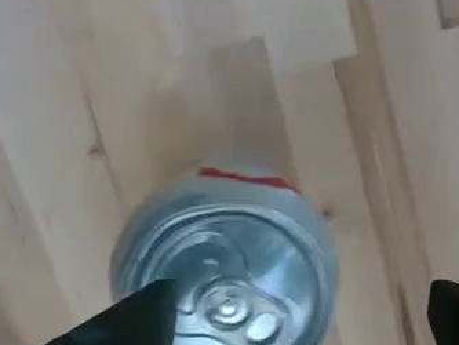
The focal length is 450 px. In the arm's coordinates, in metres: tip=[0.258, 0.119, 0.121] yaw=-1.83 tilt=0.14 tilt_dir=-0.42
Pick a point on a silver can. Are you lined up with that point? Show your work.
Silver can: pixel (226, 302)
Going straight down, the gripper lands at: (312, 293)
Gap right in the picture ~ -0.022 m
Gap up in the picture ~ -0.001 m
Picture right, in the arm's axes = (cos(yaw), sin(yaw)) = (cos(-1.83), sin(-1.83)) = (-0.256, -0.967)
Picture up, in the arm's axes = (-sin(yaw), cos(yaw)) = (0.967, -0.256)
Move = gap right * picture right + gap up * picture up = -0.022 * (-0.256, -0.967) + (-0.001) * (0.967, -0.256) = (0.005, 0.022) m
New position = tip + move = (0.258, 0.119) + (0.005, 0.022) = (0.263, 0.141) m
Length of the move = sqrt(0.005**2 + 0.022**2) = 0.023 m
Lined up (within 0.02 m)? 0.023 >= 0.02, so no
